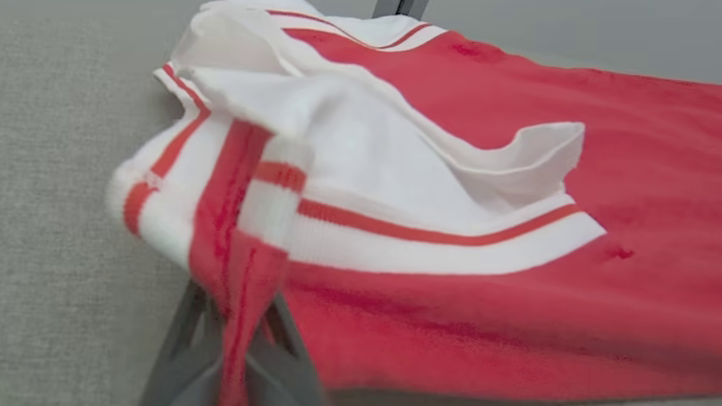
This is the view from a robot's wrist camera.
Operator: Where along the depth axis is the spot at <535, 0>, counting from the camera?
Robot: approximately 28.4 inches
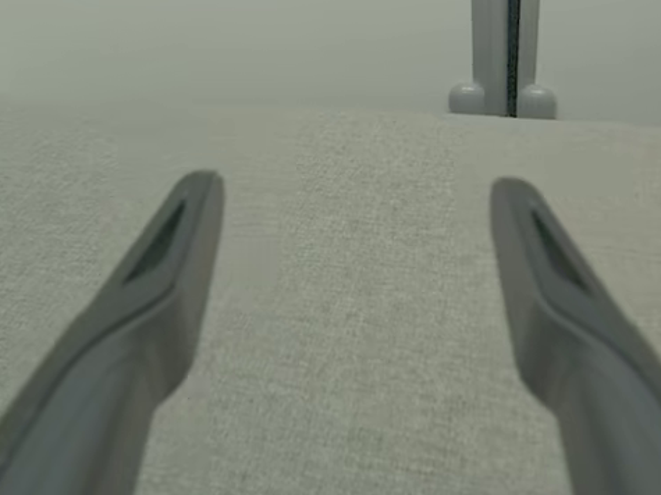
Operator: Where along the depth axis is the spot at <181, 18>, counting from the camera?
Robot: approximately 29.5 inches
